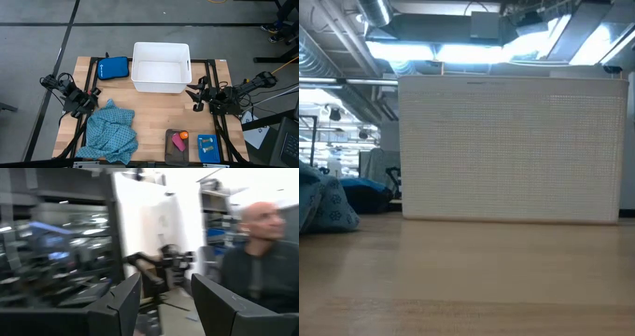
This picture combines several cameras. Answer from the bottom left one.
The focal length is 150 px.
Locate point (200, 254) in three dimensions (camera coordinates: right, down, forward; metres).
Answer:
(0.897, 0.009, 2.693)

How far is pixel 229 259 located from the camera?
878 millimetres

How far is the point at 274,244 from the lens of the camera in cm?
73.6

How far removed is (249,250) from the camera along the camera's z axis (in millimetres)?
799

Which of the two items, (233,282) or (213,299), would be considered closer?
(213,299)

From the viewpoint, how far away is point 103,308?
0.059 m

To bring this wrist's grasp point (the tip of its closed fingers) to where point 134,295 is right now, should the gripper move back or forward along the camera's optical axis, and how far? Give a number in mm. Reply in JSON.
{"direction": "back", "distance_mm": 26}

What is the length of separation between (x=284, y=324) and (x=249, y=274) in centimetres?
89.4

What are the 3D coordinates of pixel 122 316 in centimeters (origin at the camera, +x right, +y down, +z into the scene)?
(-1.2, 2.7, 6.4)

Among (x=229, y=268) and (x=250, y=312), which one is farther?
(x=229, y=268)

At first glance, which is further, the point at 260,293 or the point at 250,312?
the point at 260,293

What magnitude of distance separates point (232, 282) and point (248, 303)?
898 mm

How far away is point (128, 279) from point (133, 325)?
0.026 meters

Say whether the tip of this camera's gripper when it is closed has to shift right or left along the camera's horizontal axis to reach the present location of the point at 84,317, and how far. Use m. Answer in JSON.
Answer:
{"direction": "left", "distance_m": 0.026}

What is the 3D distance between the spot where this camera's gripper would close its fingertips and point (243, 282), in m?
0.860

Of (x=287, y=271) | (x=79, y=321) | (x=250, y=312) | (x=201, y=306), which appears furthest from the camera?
(x=287, y=271)

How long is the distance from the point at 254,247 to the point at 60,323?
3.038 feet

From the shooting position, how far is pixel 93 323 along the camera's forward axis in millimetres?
39

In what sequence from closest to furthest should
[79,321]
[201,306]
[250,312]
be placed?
[79,321]
[250,312]
[201,306]

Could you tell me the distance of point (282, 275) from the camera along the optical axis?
2.287ft

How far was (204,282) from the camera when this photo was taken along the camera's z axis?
89mm

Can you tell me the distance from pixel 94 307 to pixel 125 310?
0.015 meters

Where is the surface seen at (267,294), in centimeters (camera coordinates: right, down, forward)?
(56.6, 19.8, 72.8)

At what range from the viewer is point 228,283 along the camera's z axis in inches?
33.90

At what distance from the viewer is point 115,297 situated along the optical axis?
6.9 centimetres

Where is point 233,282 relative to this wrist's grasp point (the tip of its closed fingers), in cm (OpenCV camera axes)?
(45.1, 14.4, 73.4)
